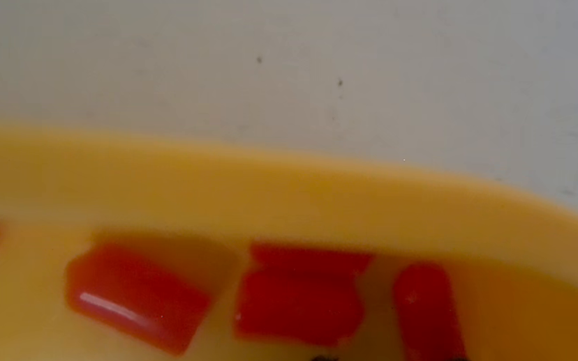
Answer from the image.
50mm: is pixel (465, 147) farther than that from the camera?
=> Yes
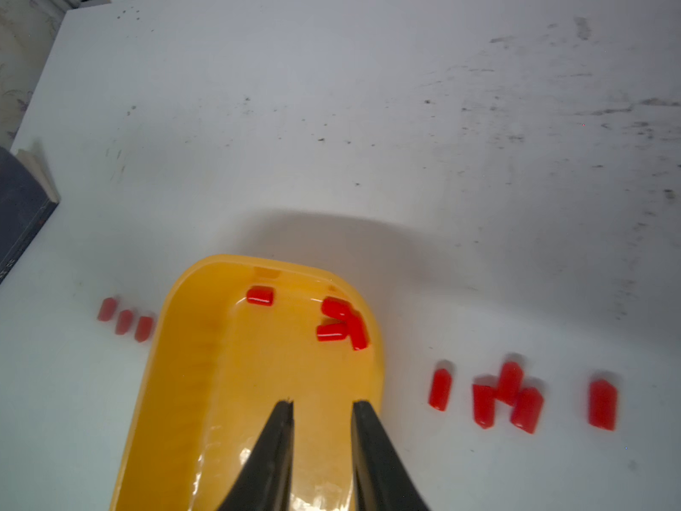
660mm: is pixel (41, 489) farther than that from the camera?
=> No
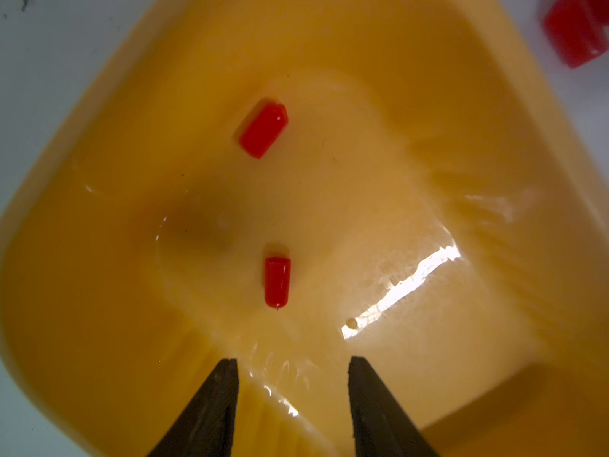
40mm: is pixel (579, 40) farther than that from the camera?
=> Yes
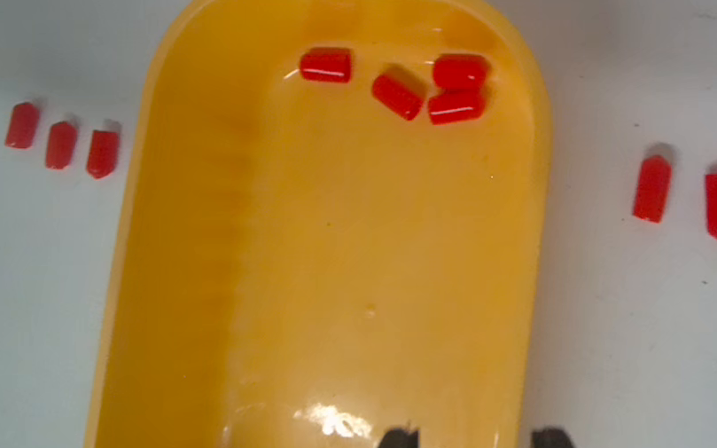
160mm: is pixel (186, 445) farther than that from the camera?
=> Yes
